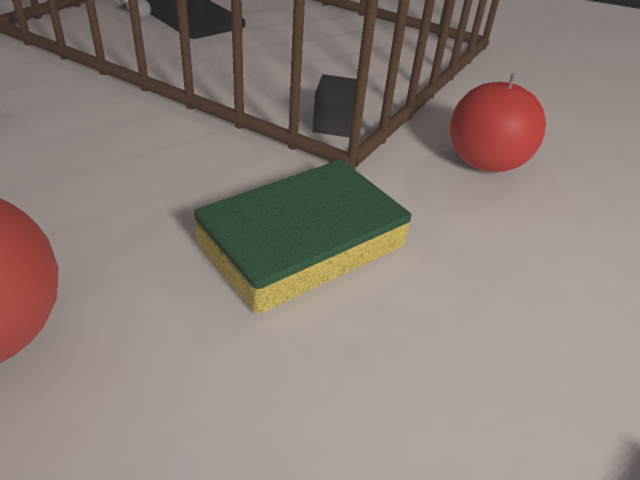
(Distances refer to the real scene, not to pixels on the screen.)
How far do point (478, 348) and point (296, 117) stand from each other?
206 millimetres

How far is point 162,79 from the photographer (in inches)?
18.93

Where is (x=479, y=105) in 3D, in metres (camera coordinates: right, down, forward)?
(0.107, -0.091, 0.370)

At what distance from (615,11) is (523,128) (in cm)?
50.0

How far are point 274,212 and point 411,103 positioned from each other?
195 mm

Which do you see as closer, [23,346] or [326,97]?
[23,346]

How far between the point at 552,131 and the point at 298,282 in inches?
11.47

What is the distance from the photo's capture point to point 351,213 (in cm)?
31.4

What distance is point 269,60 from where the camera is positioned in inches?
20.78

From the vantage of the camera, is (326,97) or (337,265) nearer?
(337,265)

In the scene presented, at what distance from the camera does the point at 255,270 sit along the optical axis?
27.3 cm

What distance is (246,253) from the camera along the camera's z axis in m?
0.282

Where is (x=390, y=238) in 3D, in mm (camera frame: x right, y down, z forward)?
(41, -1, 317)

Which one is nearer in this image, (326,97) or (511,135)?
(511,135)

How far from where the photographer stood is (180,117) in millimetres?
433

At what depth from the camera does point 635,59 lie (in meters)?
0.600

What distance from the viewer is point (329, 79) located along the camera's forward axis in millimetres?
427

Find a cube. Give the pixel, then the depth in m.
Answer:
(334, 105), 0.412 m
